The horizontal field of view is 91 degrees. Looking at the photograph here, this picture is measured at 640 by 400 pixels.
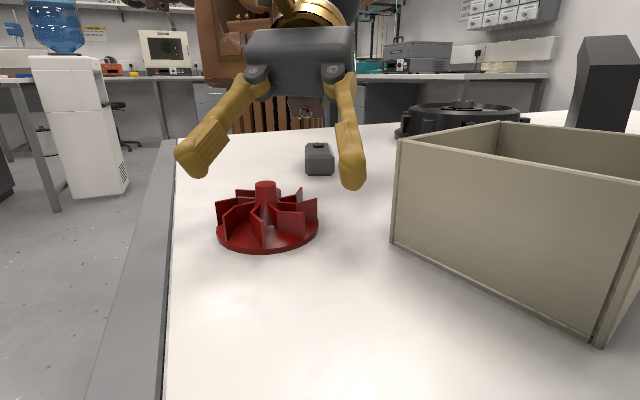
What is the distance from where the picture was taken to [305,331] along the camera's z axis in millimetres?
136

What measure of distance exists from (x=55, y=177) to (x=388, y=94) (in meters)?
3.085

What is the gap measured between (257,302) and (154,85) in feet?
13.829

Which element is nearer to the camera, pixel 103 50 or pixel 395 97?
pixel 395 97

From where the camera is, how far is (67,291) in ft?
4.438

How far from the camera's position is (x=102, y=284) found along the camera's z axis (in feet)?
4.580

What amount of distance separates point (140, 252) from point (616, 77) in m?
0.645

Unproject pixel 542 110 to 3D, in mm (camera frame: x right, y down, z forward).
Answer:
(1338, -538, 1902)

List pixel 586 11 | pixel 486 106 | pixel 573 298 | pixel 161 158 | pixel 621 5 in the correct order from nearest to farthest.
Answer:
pixel 573 298 < pixel 161 158 < pixel 486 106 < pixel 621 5 < pixel 586 11

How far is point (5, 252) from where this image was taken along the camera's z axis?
1.659m

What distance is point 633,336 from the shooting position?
13.1 cm

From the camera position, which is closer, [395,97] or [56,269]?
[56,269]

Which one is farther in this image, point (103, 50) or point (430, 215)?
point (103, 50)

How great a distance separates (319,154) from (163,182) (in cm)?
16.6

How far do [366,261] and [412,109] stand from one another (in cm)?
37.3

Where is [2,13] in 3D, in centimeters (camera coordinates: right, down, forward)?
(-346.3, -203.4, 345.0)

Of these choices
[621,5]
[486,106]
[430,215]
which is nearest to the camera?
[430,215]

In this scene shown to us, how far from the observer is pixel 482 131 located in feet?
0.756

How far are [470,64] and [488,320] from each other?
8.642 feet

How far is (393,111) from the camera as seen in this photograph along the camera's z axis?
2.762m

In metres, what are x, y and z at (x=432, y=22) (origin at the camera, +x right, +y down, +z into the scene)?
(0.927, -1.463, 2.606)

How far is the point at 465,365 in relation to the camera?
119 millimetres

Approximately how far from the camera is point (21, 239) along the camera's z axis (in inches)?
70.49
